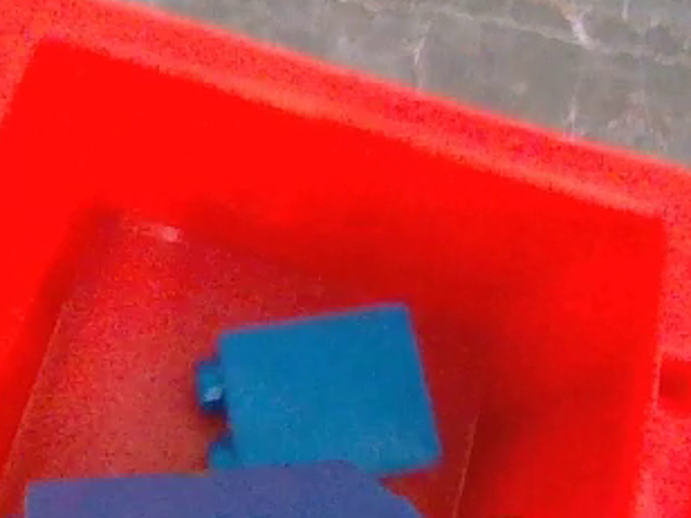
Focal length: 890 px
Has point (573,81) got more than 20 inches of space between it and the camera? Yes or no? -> No
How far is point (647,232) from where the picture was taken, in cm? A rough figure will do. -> About 14 centimeters
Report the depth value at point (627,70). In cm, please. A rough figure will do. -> About 24 centimeters
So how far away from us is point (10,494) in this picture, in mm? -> About 181 millimeters
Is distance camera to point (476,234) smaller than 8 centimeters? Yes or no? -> No
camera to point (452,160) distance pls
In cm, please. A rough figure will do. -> About 14 centimeters
